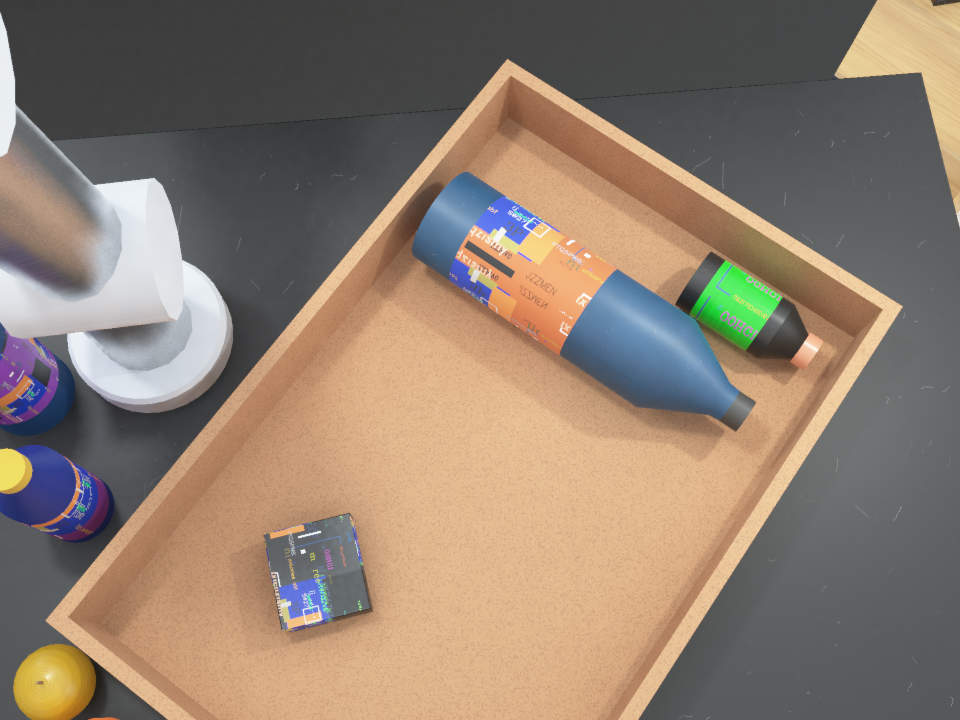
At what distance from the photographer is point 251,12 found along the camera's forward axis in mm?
1087

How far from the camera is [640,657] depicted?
883 mm

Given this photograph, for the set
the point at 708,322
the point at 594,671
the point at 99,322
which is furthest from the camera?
the point at 708,322

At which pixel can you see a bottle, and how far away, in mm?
(747, 313), 917 mm

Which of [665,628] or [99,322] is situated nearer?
[99,322]

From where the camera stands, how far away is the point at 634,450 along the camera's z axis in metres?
0.94

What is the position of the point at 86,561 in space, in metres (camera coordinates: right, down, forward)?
(-0.327, 0.167, 0.906)

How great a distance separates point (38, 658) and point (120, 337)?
0.830ft

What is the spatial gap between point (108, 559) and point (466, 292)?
1.186 feet

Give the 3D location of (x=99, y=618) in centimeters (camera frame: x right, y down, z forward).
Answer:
(-30.7, 20.9, 88.1)

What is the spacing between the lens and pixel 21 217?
23.66 inches

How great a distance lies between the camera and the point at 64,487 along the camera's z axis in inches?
31.98

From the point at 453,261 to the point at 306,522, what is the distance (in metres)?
0.25

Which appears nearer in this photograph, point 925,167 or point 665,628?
point 665,628

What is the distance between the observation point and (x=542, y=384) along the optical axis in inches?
37.52

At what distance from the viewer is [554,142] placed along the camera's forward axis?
1.02 meters

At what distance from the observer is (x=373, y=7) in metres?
1.10

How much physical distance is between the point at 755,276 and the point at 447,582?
38.8cm
